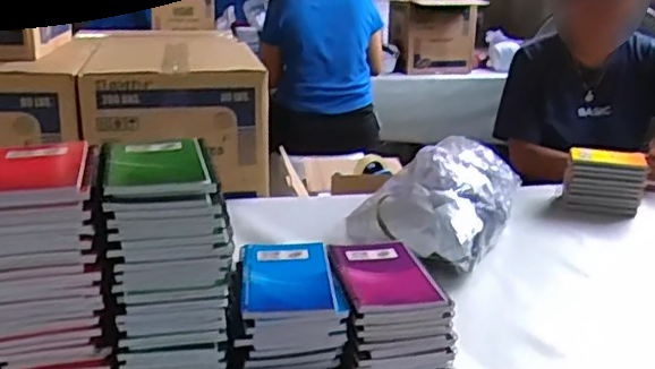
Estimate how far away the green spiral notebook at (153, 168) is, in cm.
57.5
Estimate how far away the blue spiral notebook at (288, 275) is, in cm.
62.5
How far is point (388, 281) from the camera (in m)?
0.628
